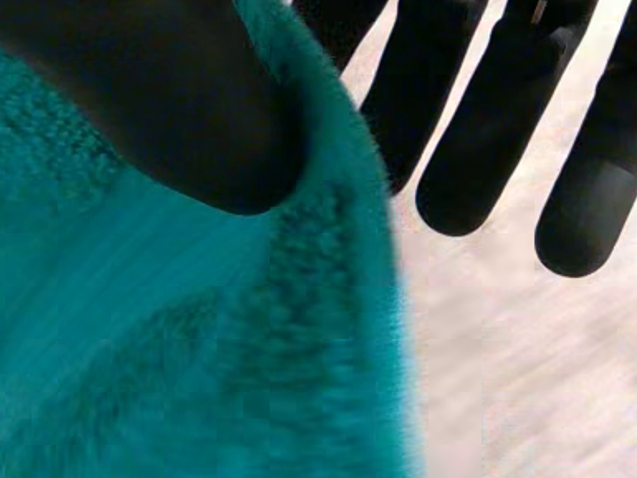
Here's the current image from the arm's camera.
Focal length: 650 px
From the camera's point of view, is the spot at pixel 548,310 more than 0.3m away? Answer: Yes.
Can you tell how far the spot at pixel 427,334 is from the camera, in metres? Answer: 0.503
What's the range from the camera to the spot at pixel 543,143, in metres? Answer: 0.549
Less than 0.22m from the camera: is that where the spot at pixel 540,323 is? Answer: No.
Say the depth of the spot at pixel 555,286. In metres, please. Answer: 0.521
